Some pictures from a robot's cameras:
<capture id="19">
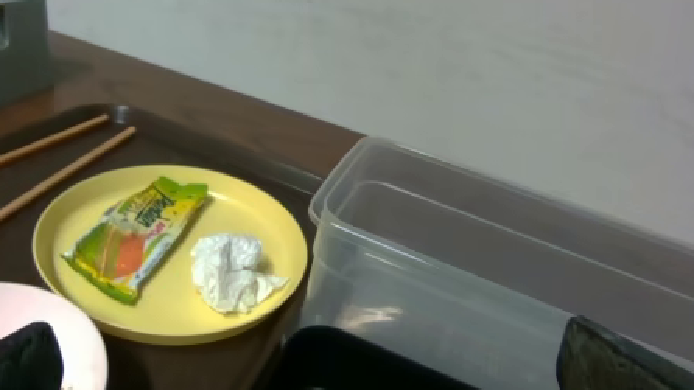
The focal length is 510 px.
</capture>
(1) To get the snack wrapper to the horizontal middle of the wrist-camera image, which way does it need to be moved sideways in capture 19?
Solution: right
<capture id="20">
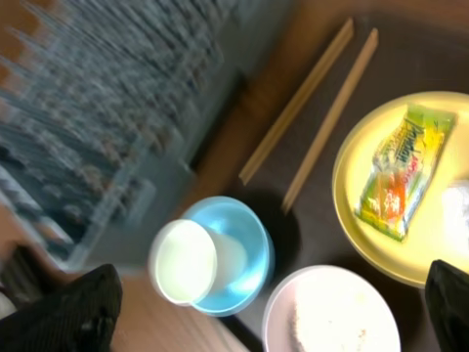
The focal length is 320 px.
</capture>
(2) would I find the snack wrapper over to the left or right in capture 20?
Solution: right
